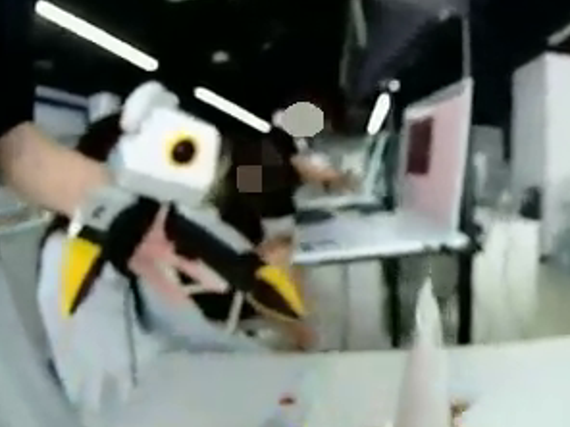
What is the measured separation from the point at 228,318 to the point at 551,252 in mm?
3546

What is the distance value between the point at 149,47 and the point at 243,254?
195.19 inches

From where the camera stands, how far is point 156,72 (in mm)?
4951

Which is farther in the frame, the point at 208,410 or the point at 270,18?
the point at 270,18

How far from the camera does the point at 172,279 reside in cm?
33.1

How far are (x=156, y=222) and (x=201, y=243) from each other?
4.7cm

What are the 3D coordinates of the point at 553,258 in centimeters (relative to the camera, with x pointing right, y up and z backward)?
(274.1, -45.2, -353.9)

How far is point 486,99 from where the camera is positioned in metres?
4.224

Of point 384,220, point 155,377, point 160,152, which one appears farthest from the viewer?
point 384,220

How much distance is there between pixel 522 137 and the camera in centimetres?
392.1

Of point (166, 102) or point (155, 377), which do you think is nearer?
point (166, 102)

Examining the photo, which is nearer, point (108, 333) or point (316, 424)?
point (316, 424)

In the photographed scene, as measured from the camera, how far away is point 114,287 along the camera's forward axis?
717 mm

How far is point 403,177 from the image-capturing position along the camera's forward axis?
33.55 inches

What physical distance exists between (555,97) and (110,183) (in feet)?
14.715

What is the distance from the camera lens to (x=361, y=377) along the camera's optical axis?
43.9 centimetres

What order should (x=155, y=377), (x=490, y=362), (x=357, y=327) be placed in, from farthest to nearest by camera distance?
(x=357, y=327) → (x=155, y=377) → (x=490, y=362)

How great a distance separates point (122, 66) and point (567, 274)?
5.847 m

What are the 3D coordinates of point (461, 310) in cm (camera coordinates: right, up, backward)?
(34.3, -19.4, -73.7)

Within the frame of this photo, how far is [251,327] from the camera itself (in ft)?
5.784

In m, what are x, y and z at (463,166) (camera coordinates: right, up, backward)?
(0.256, 0.072, -0.554)

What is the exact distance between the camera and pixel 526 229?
186.0 cm

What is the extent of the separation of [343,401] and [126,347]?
50.2cm
